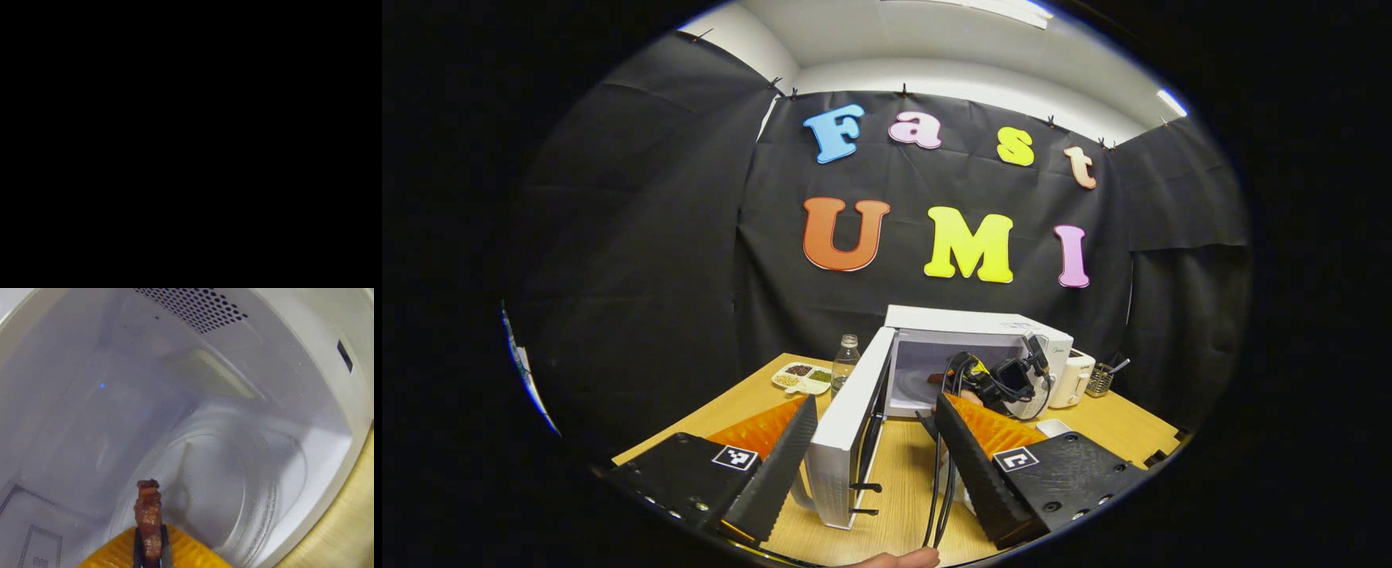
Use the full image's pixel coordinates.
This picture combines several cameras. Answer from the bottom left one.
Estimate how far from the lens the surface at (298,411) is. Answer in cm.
15.2 centimeters.
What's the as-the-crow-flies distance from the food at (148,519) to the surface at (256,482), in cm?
9.6 centimeters.
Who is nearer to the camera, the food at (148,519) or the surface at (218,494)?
The food at (148,519).
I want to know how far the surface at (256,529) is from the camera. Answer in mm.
140 millimeters.
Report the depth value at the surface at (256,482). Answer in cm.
17.1 centimeters.
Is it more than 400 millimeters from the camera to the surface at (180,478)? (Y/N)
N.
